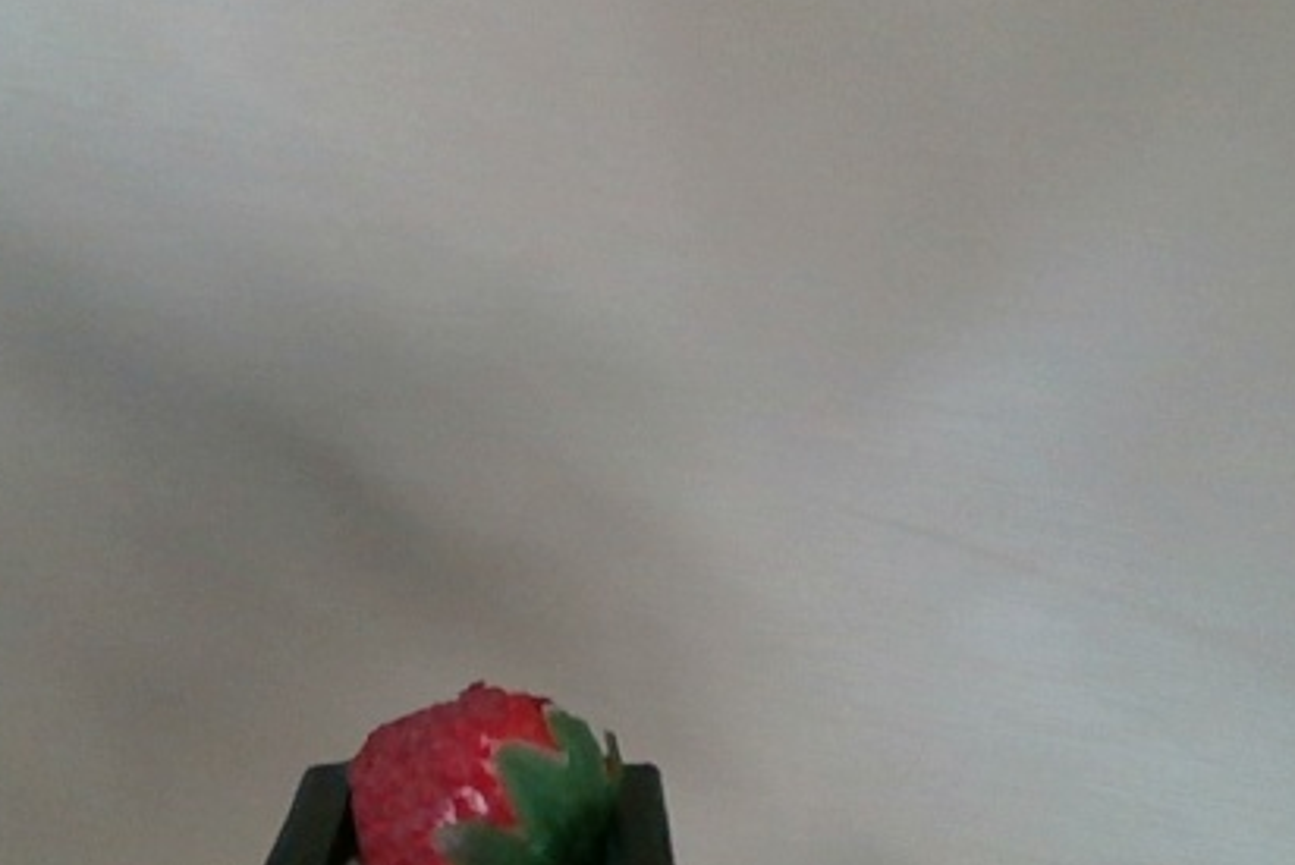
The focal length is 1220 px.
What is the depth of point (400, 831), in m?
0.13
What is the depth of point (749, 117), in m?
0.27
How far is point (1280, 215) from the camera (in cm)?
26.0
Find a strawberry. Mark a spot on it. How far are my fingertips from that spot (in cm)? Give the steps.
Where the fingertips would meet: at (484, 831), depth: about 16.4 cm
Strawberry: at (482, 791), depth: about 13.0 cm
Ahead = object depth - fingertip depth = 13.0 - 16.4 = -3.4 cm
Right of the fingertips: about 0.2 cm
Down from the fingertips: about -1.7 cm
Total distance = sqrt(ahead^2 + right^2 + down^2) = sqrt((-3.4)^2 + 0.2^2 + (-1.7)^2) = 3.8 cm
